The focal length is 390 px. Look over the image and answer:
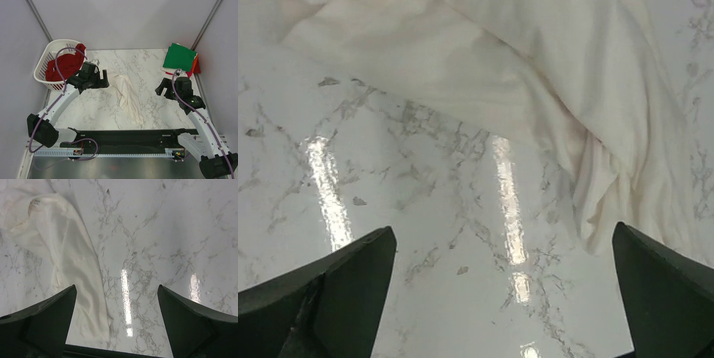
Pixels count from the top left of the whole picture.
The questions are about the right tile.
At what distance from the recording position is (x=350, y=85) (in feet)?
0.96

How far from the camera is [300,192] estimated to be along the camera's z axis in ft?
0.97

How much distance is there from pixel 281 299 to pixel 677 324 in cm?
9.1

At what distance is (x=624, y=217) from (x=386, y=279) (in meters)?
0.28

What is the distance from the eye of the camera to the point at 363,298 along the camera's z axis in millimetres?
118

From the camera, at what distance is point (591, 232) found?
0.35 m

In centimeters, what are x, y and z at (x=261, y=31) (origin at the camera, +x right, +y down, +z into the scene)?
(-14.6, -10.1, 27.4)

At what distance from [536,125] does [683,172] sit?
0.535 feet

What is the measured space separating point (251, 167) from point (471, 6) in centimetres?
20.1

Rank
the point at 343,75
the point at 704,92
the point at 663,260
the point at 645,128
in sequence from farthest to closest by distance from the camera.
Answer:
the point at 704,92 > the point at 645,128 > the point at 343,75 > the point at 663,260

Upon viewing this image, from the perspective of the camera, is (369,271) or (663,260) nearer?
(663,260)

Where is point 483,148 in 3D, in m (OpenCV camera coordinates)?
(0.007, -0.025, 0.320)

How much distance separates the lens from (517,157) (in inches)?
12.90

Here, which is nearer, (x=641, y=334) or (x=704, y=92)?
(x=641, y=334)

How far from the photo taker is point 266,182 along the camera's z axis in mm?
291

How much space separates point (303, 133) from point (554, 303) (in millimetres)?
262

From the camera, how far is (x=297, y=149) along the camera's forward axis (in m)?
0.29

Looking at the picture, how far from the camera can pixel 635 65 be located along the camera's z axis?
0.997 feet

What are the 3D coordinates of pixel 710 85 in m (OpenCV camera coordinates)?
(0.229, -0.091, 0.357)

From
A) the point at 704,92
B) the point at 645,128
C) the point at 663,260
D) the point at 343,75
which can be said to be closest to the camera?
the point at 663,260

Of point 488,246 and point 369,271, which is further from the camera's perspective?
point 488,246

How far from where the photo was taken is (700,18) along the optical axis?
343 mm

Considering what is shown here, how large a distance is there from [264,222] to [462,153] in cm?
15.7
